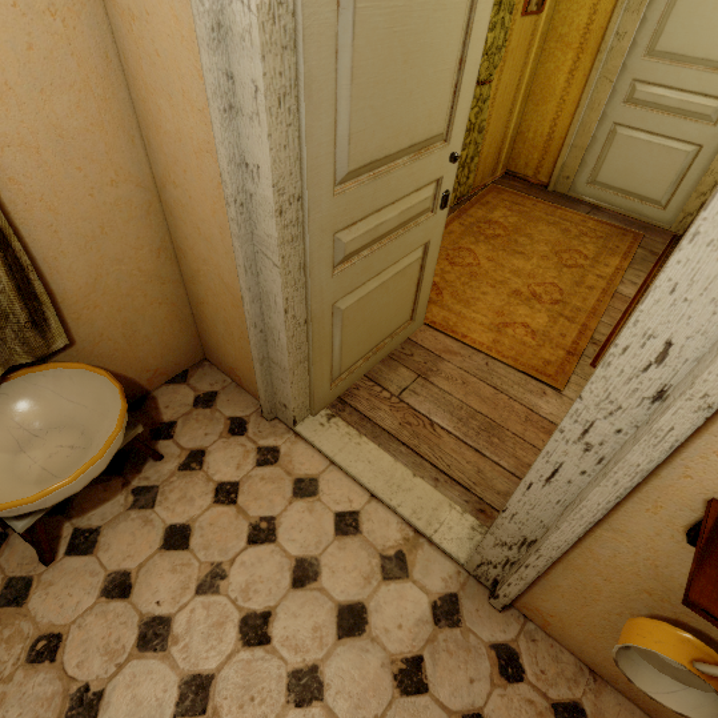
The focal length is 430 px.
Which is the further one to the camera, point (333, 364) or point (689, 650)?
point (333, 364)

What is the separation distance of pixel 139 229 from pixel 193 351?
859mm

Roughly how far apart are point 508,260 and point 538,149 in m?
1.91

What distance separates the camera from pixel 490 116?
412 cm

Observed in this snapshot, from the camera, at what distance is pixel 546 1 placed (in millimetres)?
3845

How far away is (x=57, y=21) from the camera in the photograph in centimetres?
142

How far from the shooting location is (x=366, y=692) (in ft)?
5.28

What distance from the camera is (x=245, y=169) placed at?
4.74 ft

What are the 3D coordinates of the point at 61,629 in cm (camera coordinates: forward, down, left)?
(169, 107, 117)

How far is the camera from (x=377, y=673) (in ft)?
5.42

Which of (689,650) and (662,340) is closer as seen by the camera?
(662,340)

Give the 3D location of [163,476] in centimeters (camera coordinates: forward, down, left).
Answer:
(217, 59, 99)

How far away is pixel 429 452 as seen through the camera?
7.72 ft

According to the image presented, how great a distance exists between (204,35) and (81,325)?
4.67 ft

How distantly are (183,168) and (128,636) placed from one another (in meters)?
1.87

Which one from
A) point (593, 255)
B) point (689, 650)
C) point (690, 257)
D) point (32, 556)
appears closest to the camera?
point (690, 257)

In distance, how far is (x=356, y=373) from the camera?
2585 mm

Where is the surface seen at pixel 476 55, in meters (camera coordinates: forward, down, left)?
(1.87, -1.34, -0.52)

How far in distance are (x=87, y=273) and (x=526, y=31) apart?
4222mm

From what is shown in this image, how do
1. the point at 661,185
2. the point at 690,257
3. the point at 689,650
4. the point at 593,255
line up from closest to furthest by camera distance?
the point at 690,257
the point at 689,650
the point at 593,255
the point at 661,185

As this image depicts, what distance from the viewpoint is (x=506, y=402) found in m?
2.63

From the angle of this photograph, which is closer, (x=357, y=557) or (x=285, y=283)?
(x=285, y=283)

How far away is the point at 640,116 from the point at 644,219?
983mm
